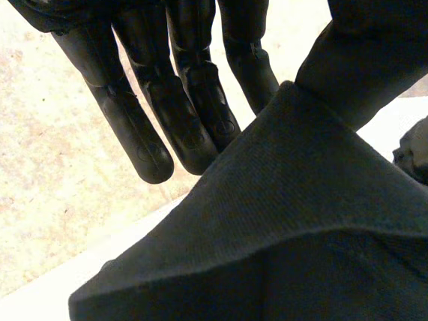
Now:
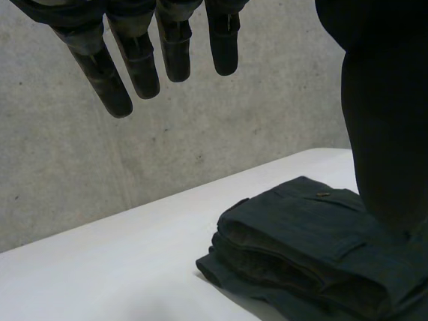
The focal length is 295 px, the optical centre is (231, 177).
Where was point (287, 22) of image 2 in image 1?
out of view
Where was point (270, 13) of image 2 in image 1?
out of view
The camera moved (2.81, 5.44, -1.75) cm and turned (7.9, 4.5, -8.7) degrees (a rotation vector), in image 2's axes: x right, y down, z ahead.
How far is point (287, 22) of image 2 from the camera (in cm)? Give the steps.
In image 1: out of view, so can't triangulate
Estimated depth ≈ 91.0 cm
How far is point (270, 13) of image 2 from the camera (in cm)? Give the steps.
In image 1: out of view, so can't triangulate
Estimated depth ≈ 87.2 cm
